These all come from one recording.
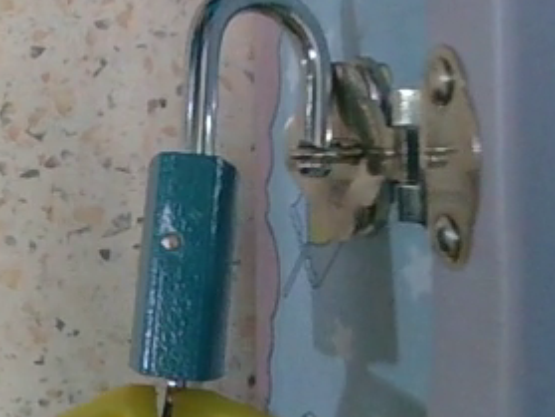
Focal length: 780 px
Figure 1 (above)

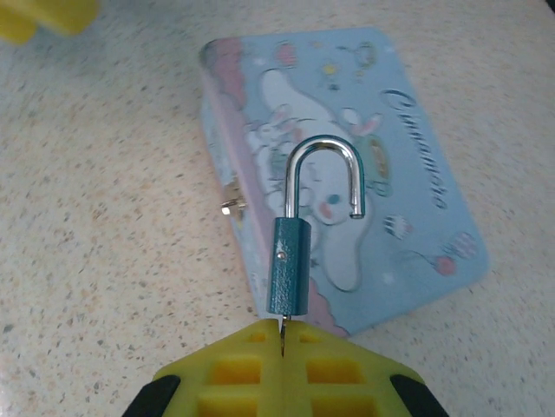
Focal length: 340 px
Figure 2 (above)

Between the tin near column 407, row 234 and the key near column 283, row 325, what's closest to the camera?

Of the tin near column 407, row 234 and the key near column 283, row 325, the shallower in depth is the key.

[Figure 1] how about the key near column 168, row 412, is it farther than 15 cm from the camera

no

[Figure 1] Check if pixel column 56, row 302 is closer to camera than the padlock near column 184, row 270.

no

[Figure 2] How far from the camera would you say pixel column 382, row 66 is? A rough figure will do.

Pixel column 382, row 66 sits 22 cm from the camera.

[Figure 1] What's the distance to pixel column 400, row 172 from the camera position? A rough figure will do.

The camera sees pixel column 400, row 172 at a depth of 9 cm.

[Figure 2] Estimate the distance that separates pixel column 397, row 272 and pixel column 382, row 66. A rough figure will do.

The estimated distance from pixel column 382, row 66 to pixel column 397, row 272 is 13 cm.

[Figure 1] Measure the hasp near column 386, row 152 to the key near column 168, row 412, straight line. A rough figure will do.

The segment joining the hasp near column 386, row 152 and the key near column 168, row 412 has a length of 4 cm.

